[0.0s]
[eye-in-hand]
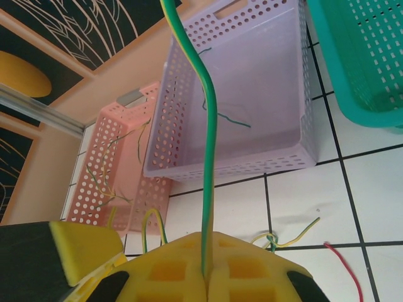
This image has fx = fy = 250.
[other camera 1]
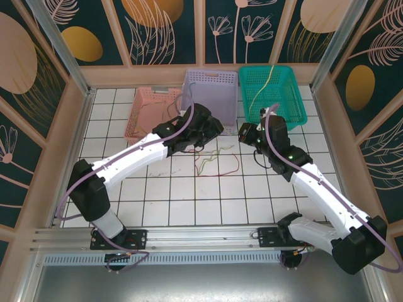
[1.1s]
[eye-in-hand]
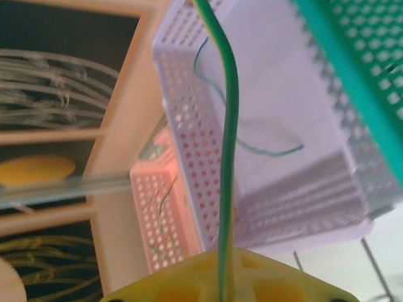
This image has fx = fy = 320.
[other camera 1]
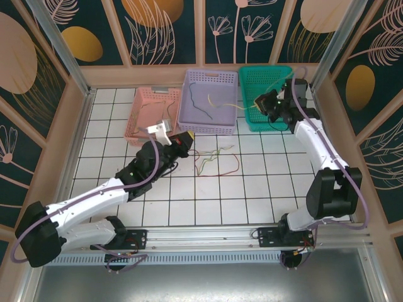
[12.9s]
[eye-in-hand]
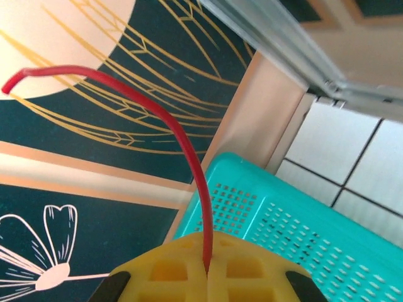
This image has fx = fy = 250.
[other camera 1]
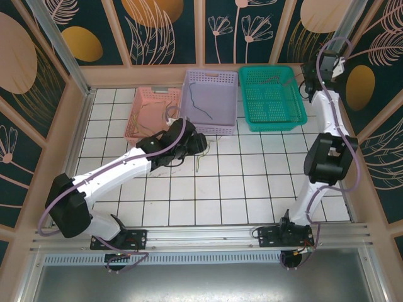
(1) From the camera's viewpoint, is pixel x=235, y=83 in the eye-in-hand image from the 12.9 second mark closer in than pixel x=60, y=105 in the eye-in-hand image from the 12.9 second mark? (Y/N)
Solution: N.
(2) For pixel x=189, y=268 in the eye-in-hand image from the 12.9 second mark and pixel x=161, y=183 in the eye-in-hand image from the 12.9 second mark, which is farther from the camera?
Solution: pixel x=161, y=183 in the eye-in-hand image from the 12.9 second mark
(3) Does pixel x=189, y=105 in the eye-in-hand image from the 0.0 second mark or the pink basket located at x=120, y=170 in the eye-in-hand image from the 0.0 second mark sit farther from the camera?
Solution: The farther one is the pink basket located at x=120, y=170 in the eye-in-hand image from the 0.0 second mark.
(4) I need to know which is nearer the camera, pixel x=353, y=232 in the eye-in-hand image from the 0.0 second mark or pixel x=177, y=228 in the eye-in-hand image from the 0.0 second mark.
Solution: Pixel x=353, y=232 in the eye-in-hand image from the 0.0 second mark is in front.
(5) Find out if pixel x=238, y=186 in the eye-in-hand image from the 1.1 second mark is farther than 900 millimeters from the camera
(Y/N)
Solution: N.
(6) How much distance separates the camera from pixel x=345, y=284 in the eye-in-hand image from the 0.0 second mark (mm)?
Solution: Maybe 255 millimeters.
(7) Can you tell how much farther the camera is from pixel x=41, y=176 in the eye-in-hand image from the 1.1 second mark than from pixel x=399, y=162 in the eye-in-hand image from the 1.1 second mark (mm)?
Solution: The gap is 650 millimeters.
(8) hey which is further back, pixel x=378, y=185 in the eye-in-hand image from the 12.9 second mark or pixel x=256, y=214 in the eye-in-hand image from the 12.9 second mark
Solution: The more distant is pixel x=256, y=214 in the eye-in-hand image from the 12.9 second mark.
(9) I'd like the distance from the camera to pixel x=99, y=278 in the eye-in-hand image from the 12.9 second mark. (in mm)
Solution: It's about 342 millimeters away.
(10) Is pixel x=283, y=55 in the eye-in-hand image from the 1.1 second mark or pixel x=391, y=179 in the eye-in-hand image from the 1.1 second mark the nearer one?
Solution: That's pixel x=391, y=179 in the eye-in-hand image from the 1.1 second mark.
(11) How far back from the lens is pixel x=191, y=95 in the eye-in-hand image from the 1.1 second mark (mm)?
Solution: About 492 millimeters.
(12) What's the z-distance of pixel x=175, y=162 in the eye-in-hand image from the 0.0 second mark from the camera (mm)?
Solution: 455 millimeters from the camera.
